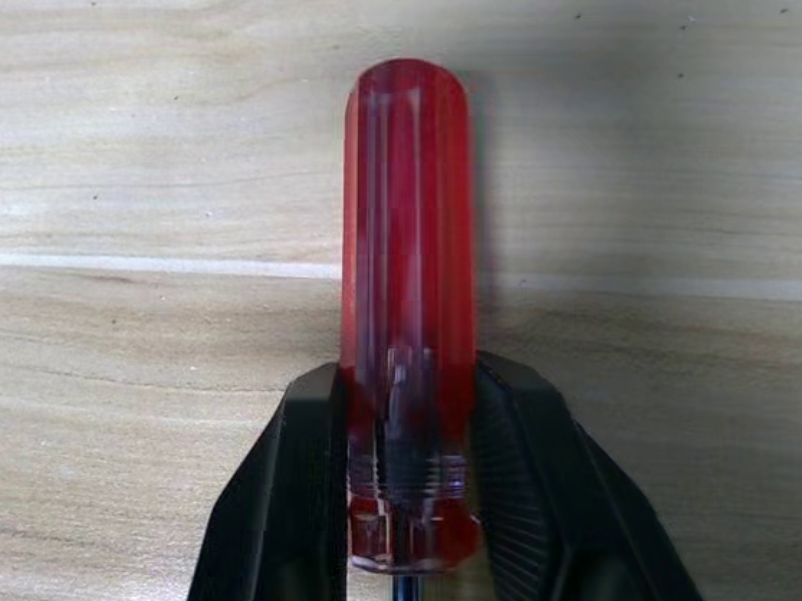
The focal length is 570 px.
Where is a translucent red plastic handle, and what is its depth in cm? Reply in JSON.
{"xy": [407, 250], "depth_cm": 9.2}
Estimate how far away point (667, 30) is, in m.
0.123
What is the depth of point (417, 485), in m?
0.089
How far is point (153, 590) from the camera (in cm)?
10.9
